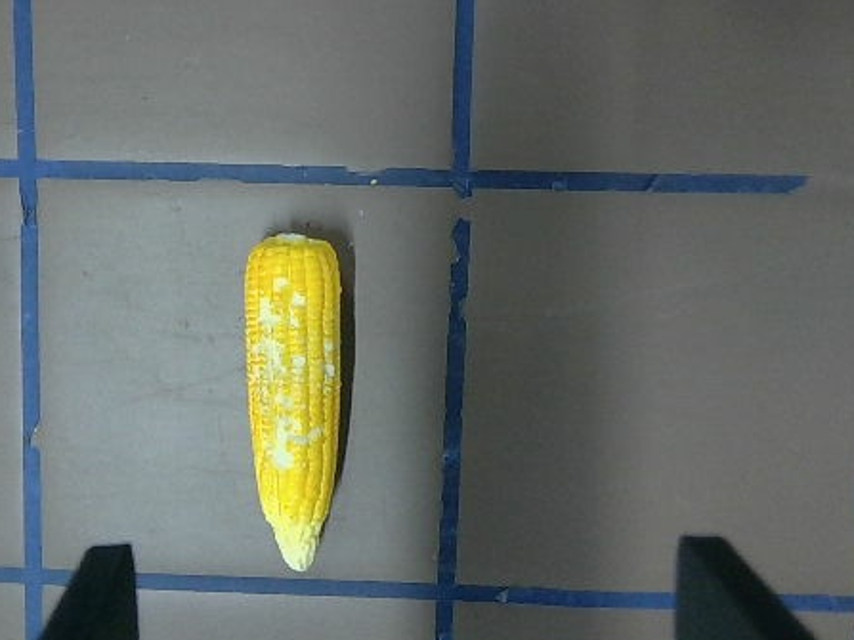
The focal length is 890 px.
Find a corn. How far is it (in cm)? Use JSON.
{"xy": [293, 287], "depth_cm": 49.9}
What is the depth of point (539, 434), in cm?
55.8
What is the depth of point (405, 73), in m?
0.533
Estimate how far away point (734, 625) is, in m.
0.124
